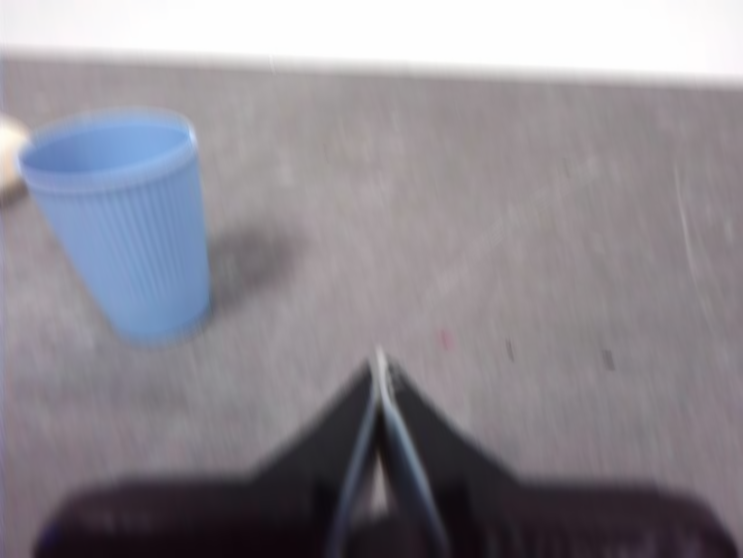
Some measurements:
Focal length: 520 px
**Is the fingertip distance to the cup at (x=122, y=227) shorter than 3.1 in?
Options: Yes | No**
No

